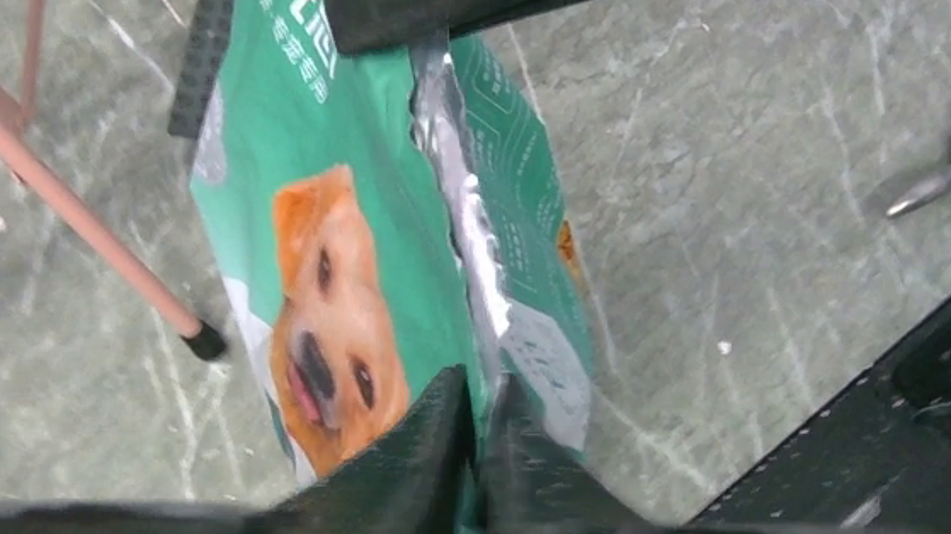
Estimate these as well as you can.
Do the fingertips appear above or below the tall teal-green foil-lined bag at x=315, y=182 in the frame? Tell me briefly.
The fingertips appear below the tall teal-green foil-lined bag at x=315, y=182 in the frame.
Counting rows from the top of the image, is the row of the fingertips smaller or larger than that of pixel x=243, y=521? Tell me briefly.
The row number is smaller for the fingertips.
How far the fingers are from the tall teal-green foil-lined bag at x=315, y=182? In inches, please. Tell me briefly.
3.3 inches in a straight line.
